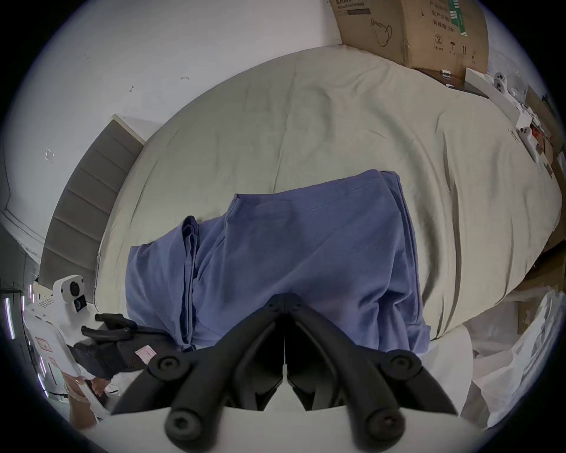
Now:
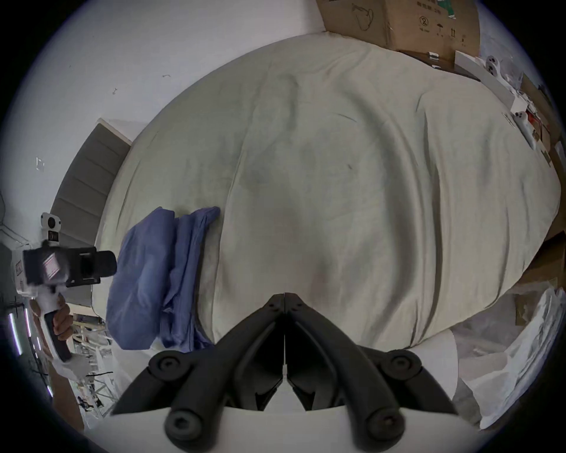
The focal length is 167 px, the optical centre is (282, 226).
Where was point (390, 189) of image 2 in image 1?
[419, 200]
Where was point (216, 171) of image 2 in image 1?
[253, 174]
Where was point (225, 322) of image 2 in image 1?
hidden
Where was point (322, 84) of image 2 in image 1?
[351, 99]
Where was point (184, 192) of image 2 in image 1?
[215, 192]
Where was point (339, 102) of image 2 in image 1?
[370, 119]
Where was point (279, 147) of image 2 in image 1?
[318, 156]
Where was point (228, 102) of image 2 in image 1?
[256, 108]
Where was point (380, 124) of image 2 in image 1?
[407, 142]
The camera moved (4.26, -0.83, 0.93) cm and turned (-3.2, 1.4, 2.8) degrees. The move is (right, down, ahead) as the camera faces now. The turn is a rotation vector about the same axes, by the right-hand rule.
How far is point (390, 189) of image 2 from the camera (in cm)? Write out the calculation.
Same point in image 1: (419, 200)
Lens distortion: too large to triangulate
Depth by eye ≈ 13.4 cm
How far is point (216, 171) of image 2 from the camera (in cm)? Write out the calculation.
Same point in image 1: (253, 174)
Lens distortion: too large to triangulate
Depth by eye ≈ 22.2 cm
